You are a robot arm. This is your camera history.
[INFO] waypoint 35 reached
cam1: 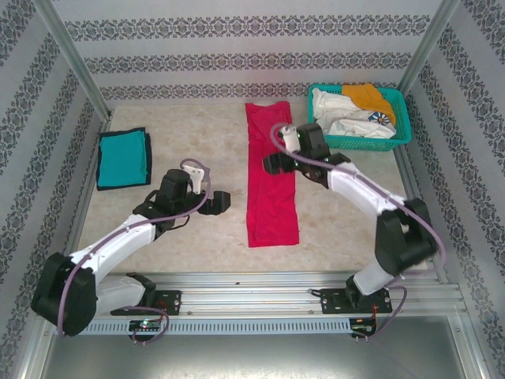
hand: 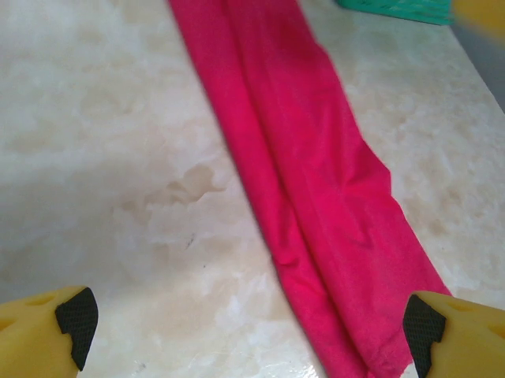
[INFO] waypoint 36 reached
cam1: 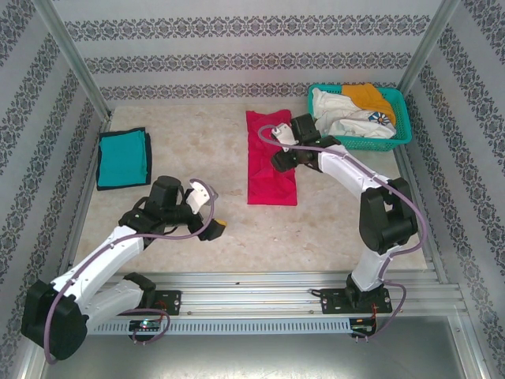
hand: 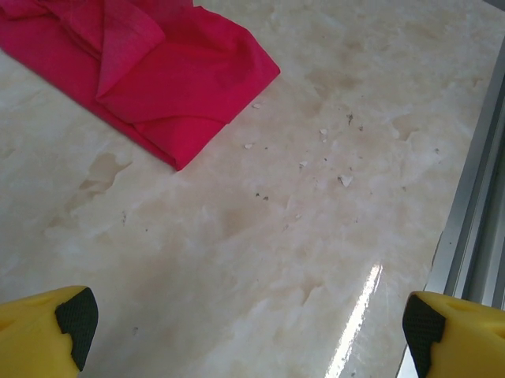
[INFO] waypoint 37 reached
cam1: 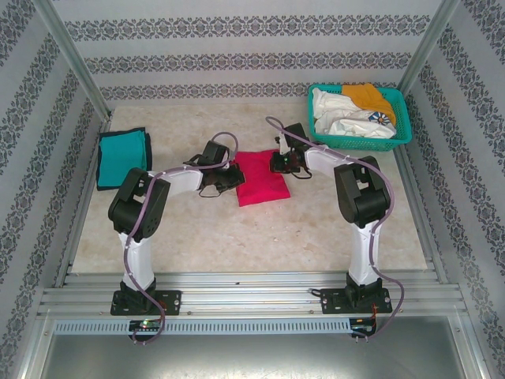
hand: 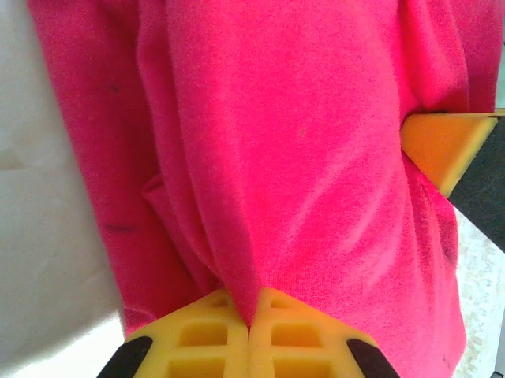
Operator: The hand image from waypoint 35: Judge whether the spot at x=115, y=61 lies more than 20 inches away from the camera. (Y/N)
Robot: N.
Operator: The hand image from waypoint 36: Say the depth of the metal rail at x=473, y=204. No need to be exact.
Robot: 12 inches.
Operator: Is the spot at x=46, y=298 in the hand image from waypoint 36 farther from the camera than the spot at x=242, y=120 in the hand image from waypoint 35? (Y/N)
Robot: N.
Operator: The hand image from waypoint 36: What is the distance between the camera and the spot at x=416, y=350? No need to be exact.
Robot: 4 inches.
